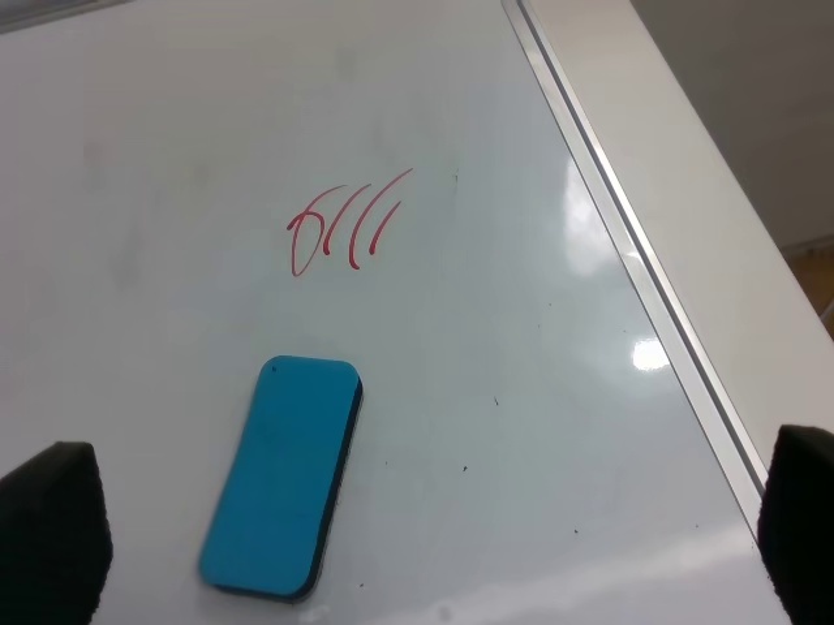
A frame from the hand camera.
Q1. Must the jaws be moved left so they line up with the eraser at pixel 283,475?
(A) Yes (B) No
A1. (A)

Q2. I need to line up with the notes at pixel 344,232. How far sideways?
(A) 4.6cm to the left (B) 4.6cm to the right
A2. (A)

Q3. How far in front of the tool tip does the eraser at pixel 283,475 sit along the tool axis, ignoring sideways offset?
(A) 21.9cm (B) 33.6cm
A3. (A)

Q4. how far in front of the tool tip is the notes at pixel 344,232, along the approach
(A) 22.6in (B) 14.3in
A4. (B)

